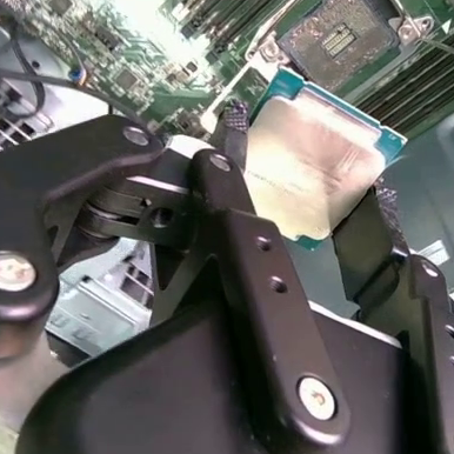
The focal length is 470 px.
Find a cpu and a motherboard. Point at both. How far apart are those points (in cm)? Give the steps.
Cpu: at (320, 166), depth ≈ 14.4 cm
Motherboard: at (114, 19), depth ≈ 29.0 cm
Gap in the image plane ≈ 15.2 cm
Depth gap = 29.0 - 14.4 = 14.6 cm
Total distance = sqrt(gap in the image plane^2 + depth gap^2) = sqrt(15.2^2 + 14.6^2) = 21.1 cm
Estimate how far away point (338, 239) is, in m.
0.155
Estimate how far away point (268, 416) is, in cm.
5.9
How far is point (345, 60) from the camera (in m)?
0.298
